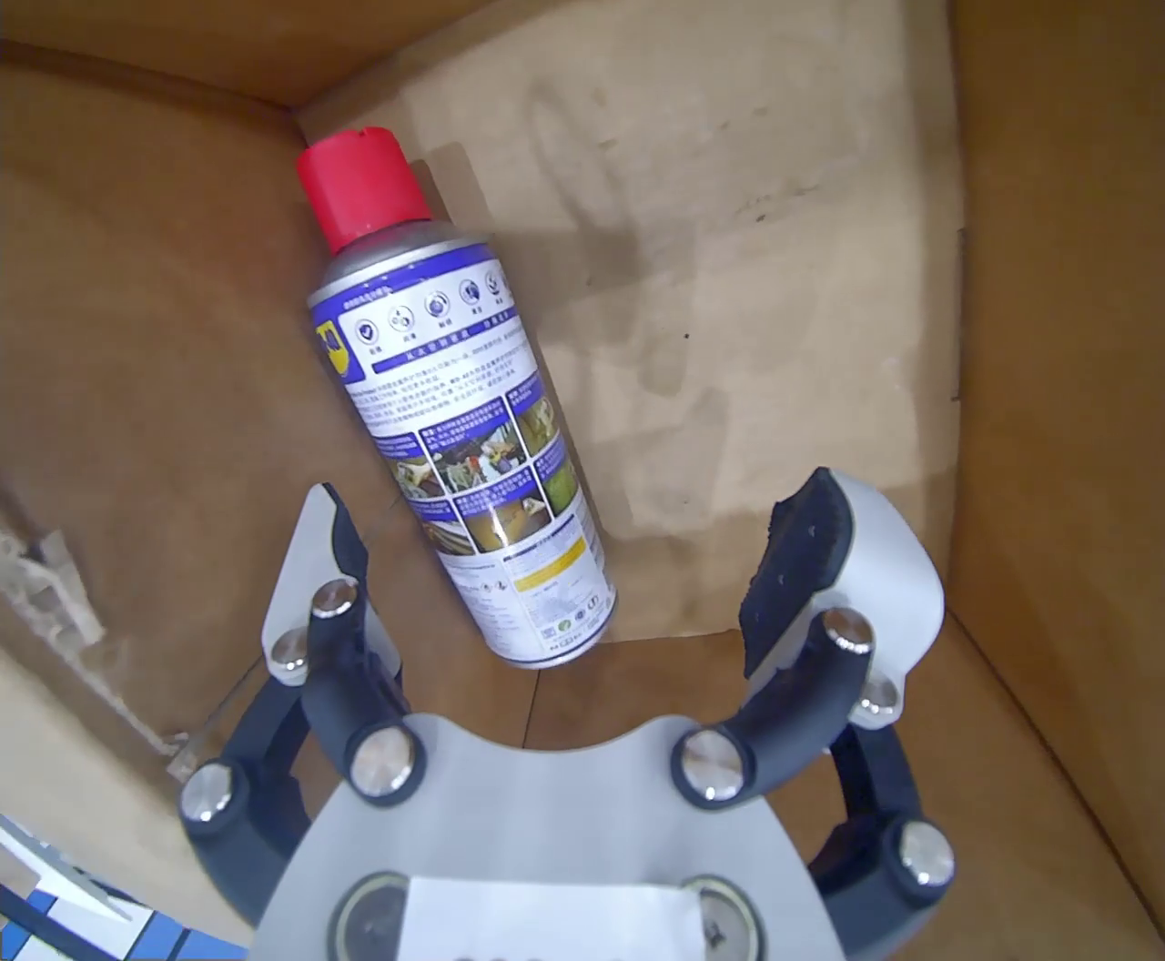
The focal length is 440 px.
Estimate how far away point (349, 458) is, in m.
0.147
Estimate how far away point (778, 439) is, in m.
0.183
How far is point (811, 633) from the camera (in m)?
0.068
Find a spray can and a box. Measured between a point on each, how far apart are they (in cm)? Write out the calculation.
Spray can: pixel (454, 419), depth ≈ 13.1 cm
Box: pixel (774, 227), depth ≈ 14.7 cm
Offset across the image ≈ 12.8 cm
Depth offset = 14.7 - 13.1 = 1.6 cm
Straight-line distance = √(offset across the image² + depth offset²) = √(12.8² + 1.6²) = 12.9 cm
